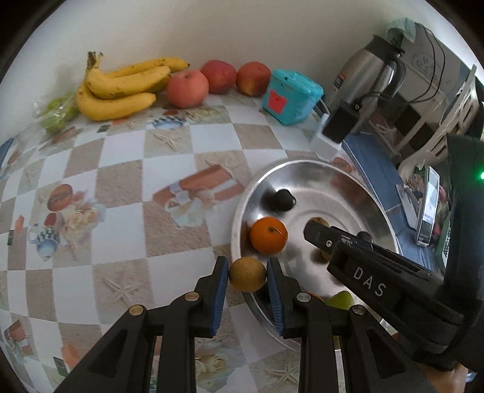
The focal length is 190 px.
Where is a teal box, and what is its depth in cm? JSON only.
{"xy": [291, 96], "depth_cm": 25.3}
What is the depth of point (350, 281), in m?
0.077
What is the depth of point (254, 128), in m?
0.279
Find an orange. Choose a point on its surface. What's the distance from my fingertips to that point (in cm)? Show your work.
Where the fingertips would meet: pixel (244, 261), depth: about 13.1 cm
Orange: pixel (268, 235), depth: about 17.0 cm
Ahead = object depth - fingertip depth = 17.0 - 13.1 = 3.9 cm
Right of the fingertips: about 2.1 cm
Down from the fingertips: about -1.4 cm
Straight-line distance = sqrt(ahead^2 + right^2 + down^2) = sqrt(3.9^2 + 2.1^2 + (-1.4)^2) = 4.6 cm
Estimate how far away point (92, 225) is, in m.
0.155
